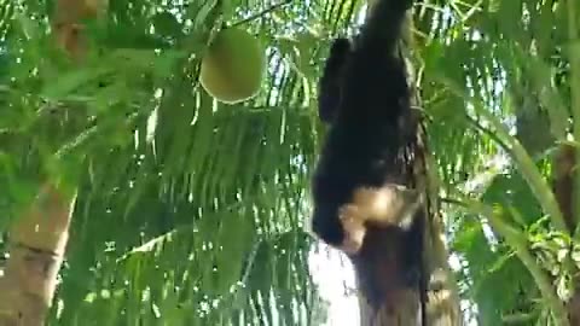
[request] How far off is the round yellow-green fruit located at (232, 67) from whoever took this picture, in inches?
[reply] 118.3
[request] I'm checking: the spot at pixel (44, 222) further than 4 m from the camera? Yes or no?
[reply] No
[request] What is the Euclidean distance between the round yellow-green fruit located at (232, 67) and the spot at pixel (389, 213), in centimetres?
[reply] 40.4
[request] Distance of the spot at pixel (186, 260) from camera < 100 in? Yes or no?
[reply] No
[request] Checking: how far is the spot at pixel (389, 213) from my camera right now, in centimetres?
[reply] 309.3
